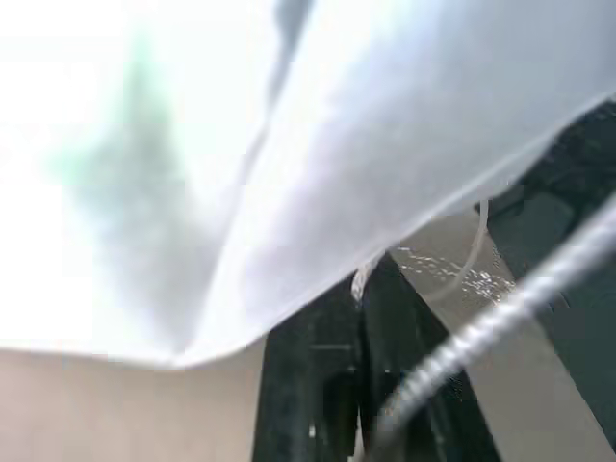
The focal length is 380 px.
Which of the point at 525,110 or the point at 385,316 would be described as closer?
the point at 385,316

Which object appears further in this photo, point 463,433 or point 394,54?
point 394,54

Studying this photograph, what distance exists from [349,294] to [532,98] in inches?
2.55

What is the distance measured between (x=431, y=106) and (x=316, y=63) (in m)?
0.029

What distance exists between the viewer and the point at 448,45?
80mm

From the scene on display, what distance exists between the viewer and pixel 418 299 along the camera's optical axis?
7.0 cm

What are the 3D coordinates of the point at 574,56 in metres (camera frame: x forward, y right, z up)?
(0.085, 0.061, 0.040)

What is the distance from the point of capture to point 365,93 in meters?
0.083

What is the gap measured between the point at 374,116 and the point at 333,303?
4.5 cm

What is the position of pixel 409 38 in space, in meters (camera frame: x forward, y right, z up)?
(0.079, 0.021, 0.041)

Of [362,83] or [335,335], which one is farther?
[362,83]

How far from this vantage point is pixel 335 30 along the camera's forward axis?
85 mm

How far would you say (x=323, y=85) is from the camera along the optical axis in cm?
8.7

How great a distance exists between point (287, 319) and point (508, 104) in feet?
0.230

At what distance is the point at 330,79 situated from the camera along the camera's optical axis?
85mm

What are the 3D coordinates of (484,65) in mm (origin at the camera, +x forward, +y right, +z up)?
(83, 39, 37)

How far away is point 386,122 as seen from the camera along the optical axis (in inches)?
3.34

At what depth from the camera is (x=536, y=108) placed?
0.087 m

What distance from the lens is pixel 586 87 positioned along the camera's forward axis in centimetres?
8.7

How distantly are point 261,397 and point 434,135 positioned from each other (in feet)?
0.215
